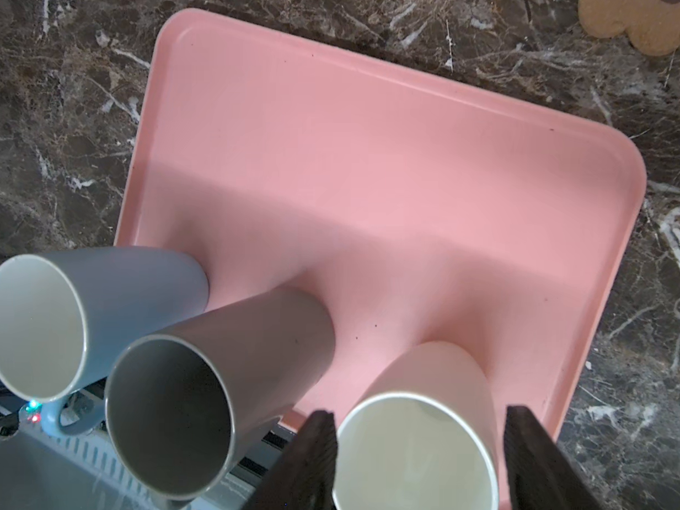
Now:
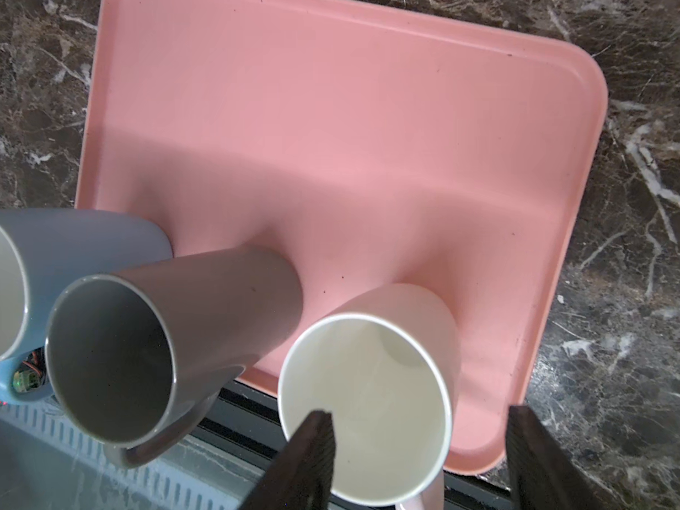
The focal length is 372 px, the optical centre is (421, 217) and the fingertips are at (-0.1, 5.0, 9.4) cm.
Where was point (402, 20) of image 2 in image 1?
[450, 88]
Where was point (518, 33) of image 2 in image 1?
[563, 113]
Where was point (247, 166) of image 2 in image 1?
[289, 211]
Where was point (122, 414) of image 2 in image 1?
[177, 465]
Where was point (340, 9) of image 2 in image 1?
[389, 72]
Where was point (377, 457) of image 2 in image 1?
out of view
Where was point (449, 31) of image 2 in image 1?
[495, 103]
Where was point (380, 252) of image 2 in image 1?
[414, 305]
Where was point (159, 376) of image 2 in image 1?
[192, 422]
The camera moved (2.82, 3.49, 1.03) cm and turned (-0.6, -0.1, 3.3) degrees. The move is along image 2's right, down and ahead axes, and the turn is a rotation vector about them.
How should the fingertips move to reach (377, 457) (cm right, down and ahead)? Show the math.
Same point in image 1: out of view, so can't triangulate
Estimated depth ≈ 18.3 cm
Right of the camera ≈ -2.2 cm
Down from the camera ≈ 11.1 cm
Offset = (right, down, depth) - fingertips = (-2.2, 11.1, 18.3) - (-0.1, 5.0, 9.4) = (-2.1, 6.1, 8.9) cm
Would closing now pinch that exact spot? no
